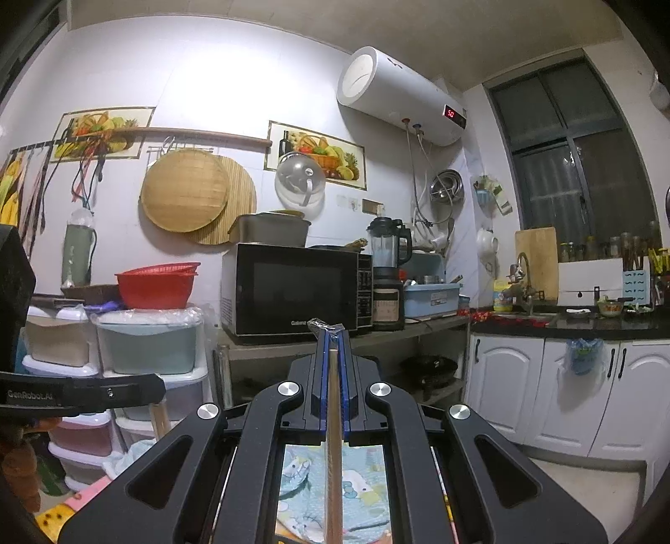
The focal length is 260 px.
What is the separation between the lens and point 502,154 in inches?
58.17

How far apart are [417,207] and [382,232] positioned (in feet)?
2.274

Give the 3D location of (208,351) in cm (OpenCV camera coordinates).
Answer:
(-37.2, 23.0, 68.2)

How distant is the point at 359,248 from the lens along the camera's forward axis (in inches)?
35.35

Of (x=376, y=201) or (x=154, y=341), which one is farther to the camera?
(x=376, y=201)

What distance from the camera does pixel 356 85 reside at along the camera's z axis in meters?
1.148

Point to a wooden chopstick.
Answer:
(333,418)

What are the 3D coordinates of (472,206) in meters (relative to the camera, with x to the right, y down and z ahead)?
(0.918, -0.451, 1.474)

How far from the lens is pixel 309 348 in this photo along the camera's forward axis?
2.388 feet

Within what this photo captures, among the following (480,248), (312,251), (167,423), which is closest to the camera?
(167,423)

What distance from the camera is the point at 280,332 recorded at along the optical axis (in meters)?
0.713

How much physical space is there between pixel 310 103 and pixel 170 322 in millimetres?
1307

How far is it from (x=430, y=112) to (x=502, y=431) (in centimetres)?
186.6

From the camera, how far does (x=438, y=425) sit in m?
0.063

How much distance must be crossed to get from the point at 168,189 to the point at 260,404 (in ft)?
3.464

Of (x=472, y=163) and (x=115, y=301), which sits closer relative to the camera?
(x=115, y=301)

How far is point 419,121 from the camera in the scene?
4.331 ft

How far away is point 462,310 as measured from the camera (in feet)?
4.210
